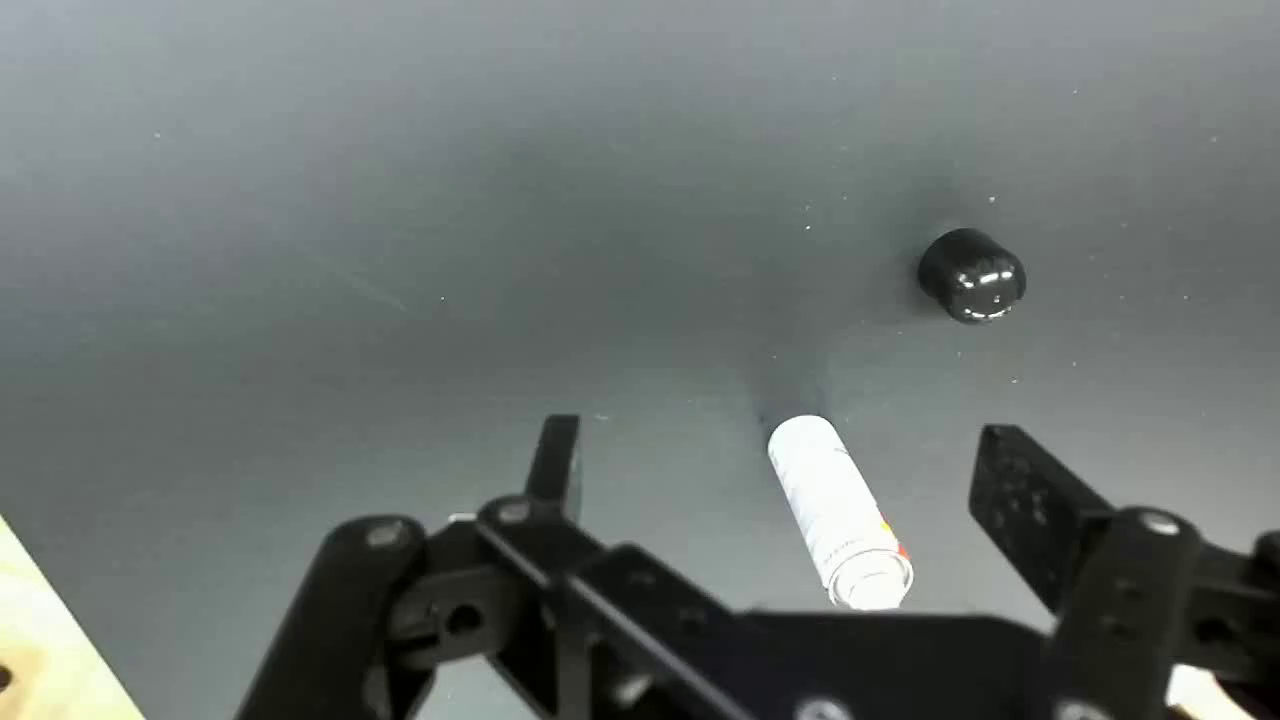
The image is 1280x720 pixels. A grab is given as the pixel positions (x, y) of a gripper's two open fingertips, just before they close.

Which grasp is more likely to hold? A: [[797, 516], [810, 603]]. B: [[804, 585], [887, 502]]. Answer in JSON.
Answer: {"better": "B", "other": "slips"}

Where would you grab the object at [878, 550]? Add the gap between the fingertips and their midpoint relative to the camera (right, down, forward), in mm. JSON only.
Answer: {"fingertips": [[794, 542], [921, 543]], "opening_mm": 83, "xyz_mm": [133, 110, 451]}

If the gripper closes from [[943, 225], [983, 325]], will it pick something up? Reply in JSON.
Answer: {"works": true}

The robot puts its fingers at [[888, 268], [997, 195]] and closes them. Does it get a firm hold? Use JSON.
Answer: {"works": false, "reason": "misses"}

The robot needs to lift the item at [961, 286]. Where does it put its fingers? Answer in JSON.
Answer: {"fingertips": [[917, 310], [1021, 237]]}

